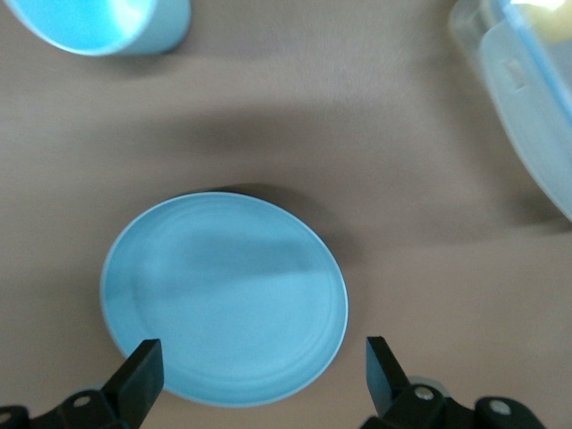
Operator: If you measured from the camera, would the spot at (157, 34) or the spot at (375, 203) be closer?
a. the spot at (375, 203)
b. the spot at (157, 34)
Robot: b. the spot at (157, 34)
Operator: If you measured from the camera, would the spot at (45, 188) or the spot at (481, 54) be closer?
a. the spot at (481, 54)
b. the spot at (45, 188)
Robot: a. the spot at (481, 54)
Operator: If you measured from the camera, would the spot at (249, 25) or the spot at (301, 219) be closer?
a. the spot at (249, 25)
b. the spot at (301, 219)
Robot: a. the spot at (249, 25)
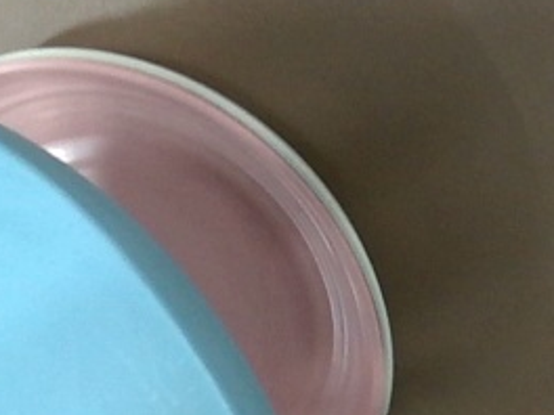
Operator: If you measured from the camera, would the spot at (99, 93) or the spot at (49, 256) be closer?
a. the spot at (99, 93)
b. the spot at (49, 256)
Robot: b. the spot at (49, 256)
